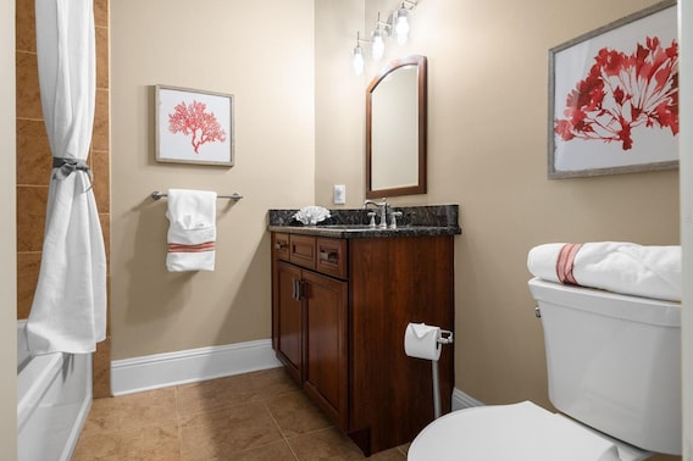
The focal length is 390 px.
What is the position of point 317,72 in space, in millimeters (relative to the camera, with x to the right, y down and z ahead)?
(-188, -1026, 2491)

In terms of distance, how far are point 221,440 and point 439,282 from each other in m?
1.12

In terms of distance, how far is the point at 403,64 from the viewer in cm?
200

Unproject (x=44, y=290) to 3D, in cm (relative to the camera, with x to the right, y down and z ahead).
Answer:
(-96, 19, 122)

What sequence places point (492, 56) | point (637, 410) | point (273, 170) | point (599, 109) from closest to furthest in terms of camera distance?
point (637, 410), point (599, 109), point (492, 56), point (273, 170)

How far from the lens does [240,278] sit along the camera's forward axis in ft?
7.63

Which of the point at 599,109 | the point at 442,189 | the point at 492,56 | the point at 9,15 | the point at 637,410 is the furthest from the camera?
the point at 442,189

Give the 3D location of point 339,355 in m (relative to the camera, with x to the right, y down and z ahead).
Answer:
(-0.03, 0.48, 1.51)

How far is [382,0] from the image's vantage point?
2209 millimetres

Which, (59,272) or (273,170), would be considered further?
(273,170)

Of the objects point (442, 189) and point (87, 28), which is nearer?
point (87, 28)

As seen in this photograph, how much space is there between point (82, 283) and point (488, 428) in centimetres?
130

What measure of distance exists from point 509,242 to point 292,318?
114 centimetres

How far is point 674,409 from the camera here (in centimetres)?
85

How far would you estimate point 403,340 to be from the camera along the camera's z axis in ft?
5.10

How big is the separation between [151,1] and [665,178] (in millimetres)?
2397

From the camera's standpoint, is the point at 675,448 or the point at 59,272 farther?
the point at 59,272

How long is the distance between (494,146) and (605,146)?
41 cm

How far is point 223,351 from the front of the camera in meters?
2.28

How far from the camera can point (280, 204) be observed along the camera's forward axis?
7.95ft

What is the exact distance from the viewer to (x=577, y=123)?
48.8 inches

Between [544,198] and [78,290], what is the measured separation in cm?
161

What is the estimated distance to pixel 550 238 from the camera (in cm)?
135
